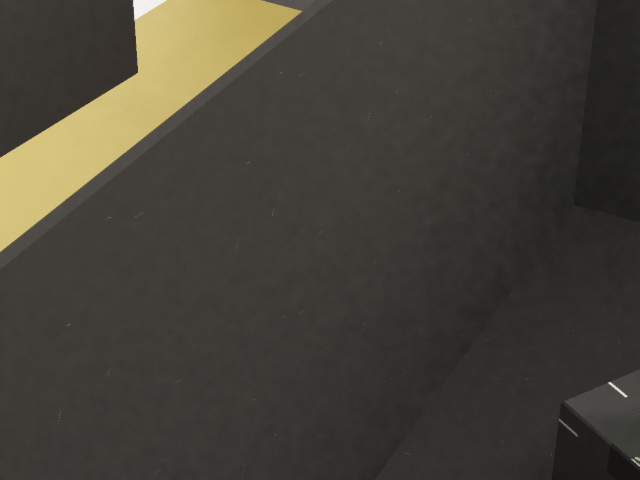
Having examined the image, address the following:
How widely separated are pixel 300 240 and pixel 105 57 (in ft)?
0.669

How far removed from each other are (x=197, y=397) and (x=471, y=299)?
235 millimetres

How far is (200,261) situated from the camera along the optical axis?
40.2 cm

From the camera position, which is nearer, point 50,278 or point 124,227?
point 50,278

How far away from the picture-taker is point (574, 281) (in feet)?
2.277

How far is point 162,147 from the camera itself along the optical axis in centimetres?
36.7

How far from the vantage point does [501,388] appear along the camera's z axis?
62.9 cm

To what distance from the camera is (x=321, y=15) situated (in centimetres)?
42.9

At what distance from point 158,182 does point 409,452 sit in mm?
257

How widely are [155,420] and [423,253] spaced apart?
186mm

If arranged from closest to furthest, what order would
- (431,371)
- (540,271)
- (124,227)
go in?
(124,227), (431,371), (540,271)

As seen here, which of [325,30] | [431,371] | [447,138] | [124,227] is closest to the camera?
[124,227]

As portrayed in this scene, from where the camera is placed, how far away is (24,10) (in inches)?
22.66

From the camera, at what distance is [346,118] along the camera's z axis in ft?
1.524

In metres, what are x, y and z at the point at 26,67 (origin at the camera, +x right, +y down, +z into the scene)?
(-0.114, -0.067, 0.587)

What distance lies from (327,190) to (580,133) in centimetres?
28.8

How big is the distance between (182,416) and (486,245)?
0.810ft

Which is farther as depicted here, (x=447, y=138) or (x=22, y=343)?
(x=447, y=138)

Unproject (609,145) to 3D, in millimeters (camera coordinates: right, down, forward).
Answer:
(138, -45, 723)

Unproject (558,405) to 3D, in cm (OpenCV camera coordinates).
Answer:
(9.8, 6.8, 62.0)

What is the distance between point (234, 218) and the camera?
0.413 meters

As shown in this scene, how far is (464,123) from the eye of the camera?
56.6 cm
